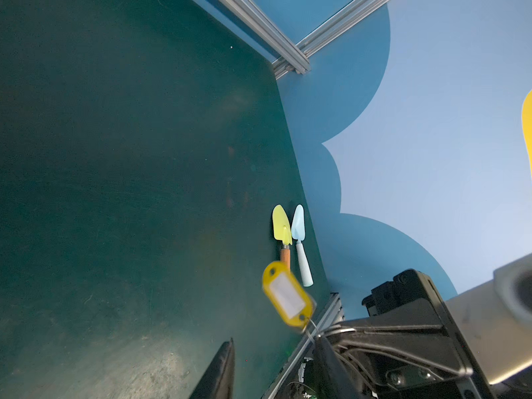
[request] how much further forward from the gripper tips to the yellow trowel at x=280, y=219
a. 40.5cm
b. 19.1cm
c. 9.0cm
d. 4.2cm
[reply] a
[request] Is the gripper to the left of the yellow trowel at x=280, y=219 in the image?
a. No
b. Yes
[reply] b
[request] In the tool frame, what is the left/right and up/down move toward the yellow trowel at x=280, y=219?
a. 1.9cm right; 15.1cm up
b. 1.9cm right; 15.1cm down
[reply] b
